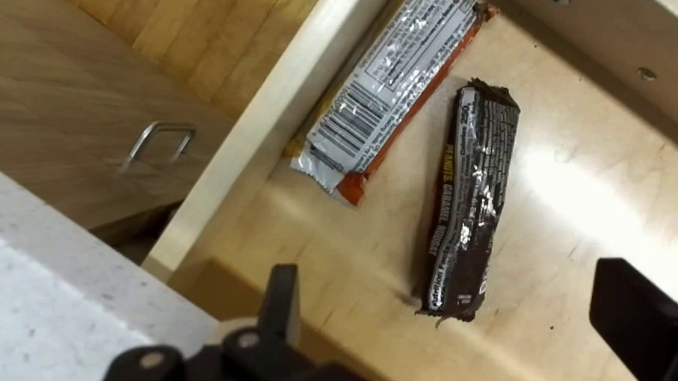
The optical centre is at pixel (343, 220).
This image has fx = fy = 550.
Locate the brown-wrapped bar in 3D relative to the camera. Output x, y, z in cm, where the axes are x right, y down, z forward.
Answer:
(6.4, -1.0, 27.1)
